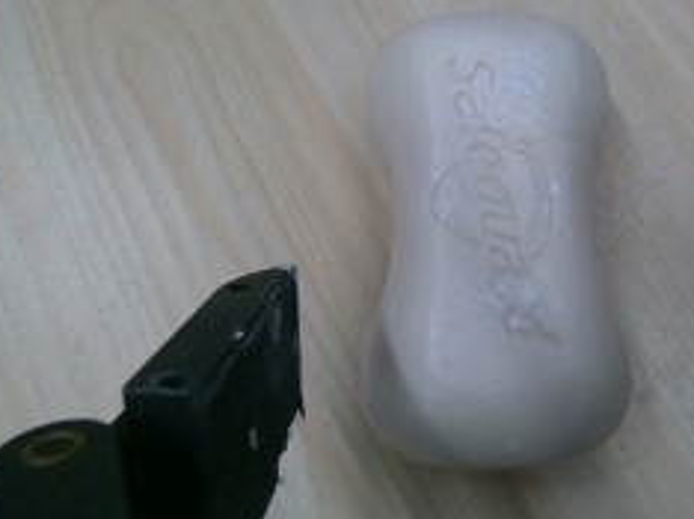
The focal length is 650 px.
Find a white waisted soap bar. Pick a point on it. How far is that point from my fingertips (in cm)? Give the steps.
Where the fingertips would meet: pixel (491, 298), depth ≈ 11.2 cm
White waisted soap bar: pixel (496, 262), depth ≈ 11.6 cm
Forward = object depth - fingertip depth = 11.6 - 11.2 = 0.4 cm
Right of the fingertips ≈ 0.1 cm
Down from the fingertips ≈ -0.6 cm
Straight-line distance = sqrt(forward^2 + right^2 + down^2) = sqrt(0.4^2 + 0.1^2 + (-0.6)^2) = 0.7 cm
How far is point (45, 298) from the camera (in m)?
0.144
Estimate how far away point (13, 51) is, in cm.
15.8
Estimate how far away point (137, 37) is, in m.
0.160
